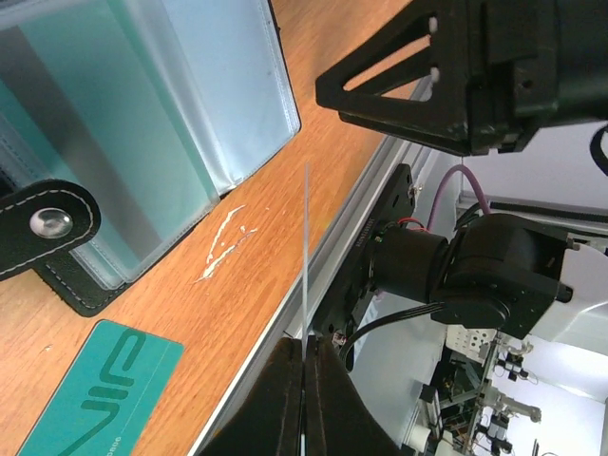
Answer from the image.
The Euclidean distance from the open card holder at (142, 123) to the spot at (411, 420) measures 72.4 centimetres.
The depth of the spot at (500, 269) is 25.7 centimetres.
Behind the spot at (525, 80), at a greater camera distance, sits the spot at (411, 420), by 55.2 centimetres.
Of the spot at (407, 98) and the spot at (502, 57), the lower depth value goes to the spot at (502, 57).
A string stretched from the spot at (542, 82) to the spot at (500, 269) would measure 16.2 centimetres.
